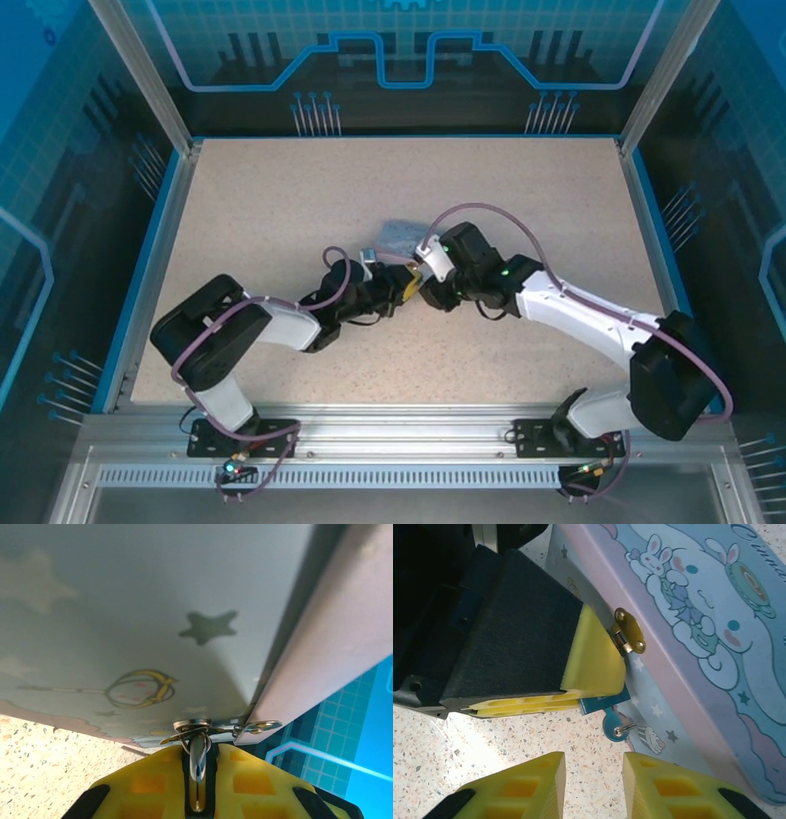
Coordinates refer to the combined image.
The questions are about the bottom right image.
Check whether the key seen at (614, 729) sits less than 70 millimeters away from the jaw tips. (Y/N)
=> Y
